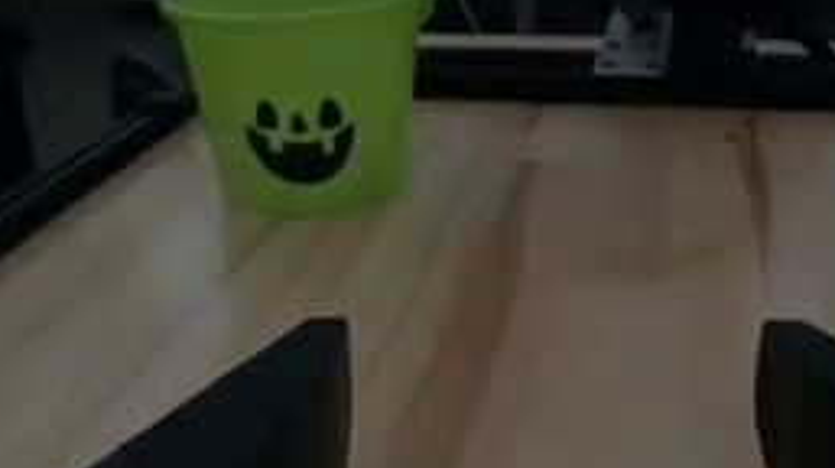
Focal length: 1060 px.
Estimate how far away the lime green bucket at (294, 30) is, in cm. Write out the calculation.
Physical size ~ 11.8 cm
Edge pixels: (196, 91), (411, 91)
Size in pixels = 411 - 196 = 215 px
Depth = focal length * physical size / size in pixels = 1060 * 11.8 / 215 = 58.2 cm
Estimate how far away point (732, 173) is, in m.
0.626
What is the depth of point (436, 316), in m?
0.483
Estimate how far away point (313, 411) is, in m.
0.085
